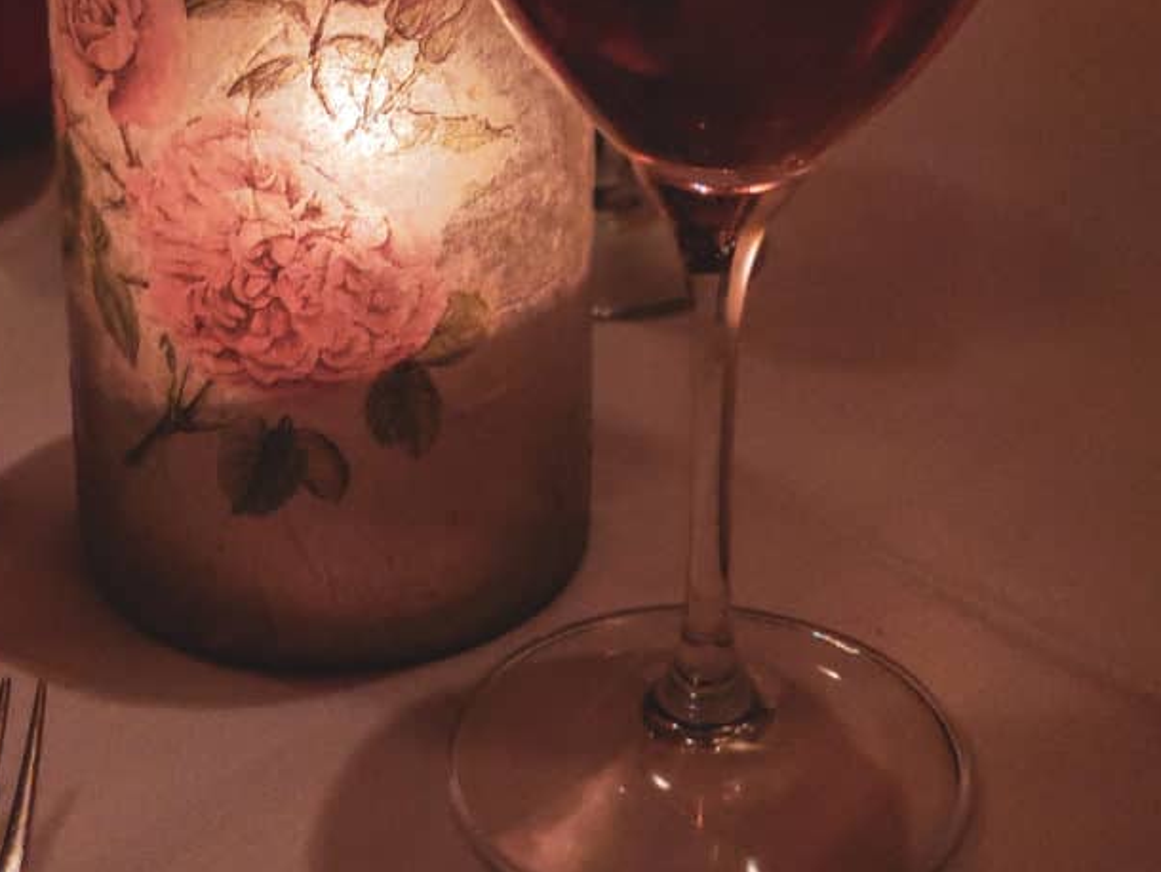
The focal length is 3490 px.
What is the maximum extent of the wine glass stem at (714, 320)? close to 7.2 cm
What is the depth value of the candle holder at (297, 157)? Approximately 46.4 cm.
